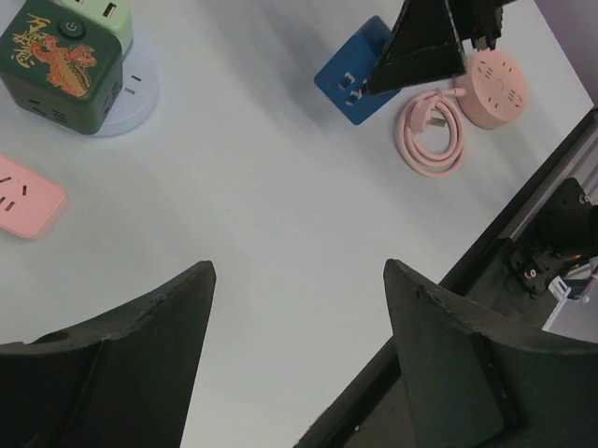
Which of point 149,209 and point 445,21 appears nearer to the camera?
point 445,21

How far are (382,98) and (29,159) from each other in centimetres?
29.1

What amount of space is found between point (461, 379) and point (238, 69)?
35.7cm

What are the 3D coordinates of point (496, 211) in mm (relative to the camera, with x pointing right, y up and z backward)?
(258, 21, -481)

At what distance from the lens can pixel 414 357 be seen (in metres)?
0.11

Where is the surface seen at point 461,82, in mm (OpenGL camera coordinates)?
(206, 188, -471)

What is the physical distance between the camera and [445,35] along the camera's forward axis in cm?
24.8

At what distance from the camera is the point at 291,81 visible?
15.18 inches

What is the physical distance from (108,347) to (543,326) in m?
0.56

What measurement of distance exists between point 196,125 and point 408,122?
24.2 cm

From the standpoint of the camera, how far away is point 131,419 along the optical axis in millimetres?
79

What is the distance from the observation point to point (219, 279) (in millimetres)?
330

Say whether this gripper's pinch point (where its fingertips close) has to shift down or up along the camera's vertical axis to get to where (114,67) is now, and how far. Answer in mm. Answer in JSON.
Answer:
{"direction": "up", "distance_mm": 125}

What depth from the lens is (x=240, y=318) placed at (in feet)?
1.09

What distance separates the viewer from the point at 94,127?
0.870 ft

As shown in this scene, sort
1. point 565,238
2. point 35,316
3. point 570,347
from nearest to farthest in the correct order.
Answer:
point 570,347, point 35,316, point 565,238

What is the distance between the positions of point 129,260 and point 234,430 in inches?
6.84

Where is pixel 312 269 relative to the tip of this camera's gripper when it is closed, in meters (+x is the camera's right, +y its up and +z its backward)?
(0.012, -0.025, -0.217)

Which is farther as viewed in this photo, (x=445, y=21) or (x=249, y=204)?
(x=249, y=204)

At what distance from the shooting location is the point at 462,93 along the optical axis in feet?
1.52

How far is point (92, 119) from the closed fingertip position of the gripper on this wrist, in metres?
0.20

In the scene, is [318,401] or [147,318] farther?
[318,401]

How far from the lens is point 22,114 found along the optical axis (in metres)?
0.29

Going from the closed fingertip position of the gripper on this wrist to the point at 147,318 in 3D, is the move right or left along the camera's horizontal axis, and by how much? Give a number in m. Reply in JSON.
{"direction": "left", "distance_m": 0.036}

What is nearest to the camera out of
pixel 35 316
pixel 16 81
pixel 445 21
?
pixel 16 81

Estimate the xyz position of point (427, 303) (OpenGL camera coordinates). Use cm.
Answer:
(3.4, -2.1, -9.9)

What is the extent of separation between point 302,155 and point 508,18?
43.1cm
